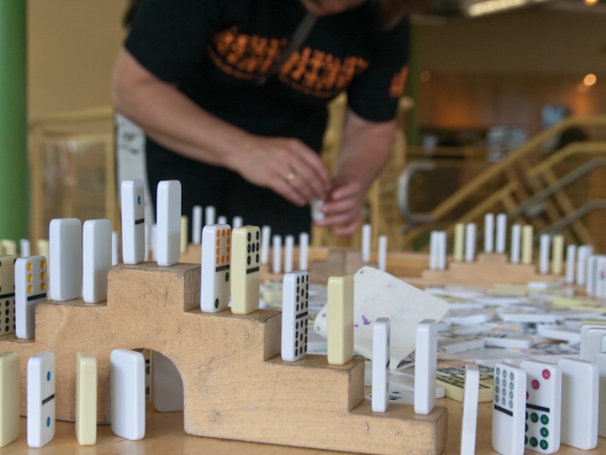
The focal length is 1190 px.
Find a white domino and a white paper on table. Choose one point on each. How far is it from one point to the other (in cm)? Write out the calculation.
White domino: at (40, 399), depth ≈ 65.6 cm
White paper on table: at (386, 305), depth ≈ 77.7 cm
Gap across the image ≈ 20.4 cm
Depth gap = 77.7 − 65.6 = 12.1 cm
Total distance = √(gap across the image² + depth gap²) = √(20.4² + 12.1²) = 23.7 cm
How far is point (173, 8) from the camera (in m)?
1.10
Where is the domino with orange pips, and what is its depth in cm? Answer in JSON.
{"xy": [215, 268], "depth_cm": 67.5}
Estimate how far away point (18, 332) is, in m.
0.71
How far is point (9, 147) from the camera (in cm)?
108.3
